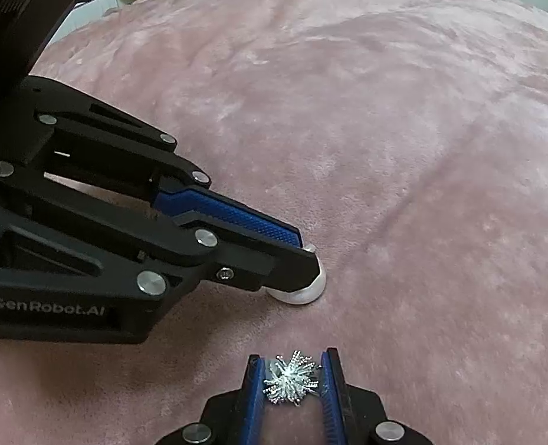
Q: Depth-wise, the spot at pixel (440, 55) or the spiky silver starburst earring at (292, 381): which comes first? Answer in JSON.
A: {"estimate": "spiky silver starburst earring at (292, 381)"}
Q: Looking at this photo, would you say the spot at pixel (407, 152) is nearer to the camera than the spot at pixel (88, 398)? Answer in JSON.
A: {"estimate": false}
Q: what is distance of the spot at pixel (91, 226) to the camera
Measure in centimeters. Round it. Answer in JSON.
A: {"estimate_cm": 8}
Q: Looking at this photo, is the spot at pixel (355, 435) or the spot at pixel (229, 389) farther from where the picture was taken? Answer in JSON.
A: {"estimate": "spot at pixel (229, 389)"}
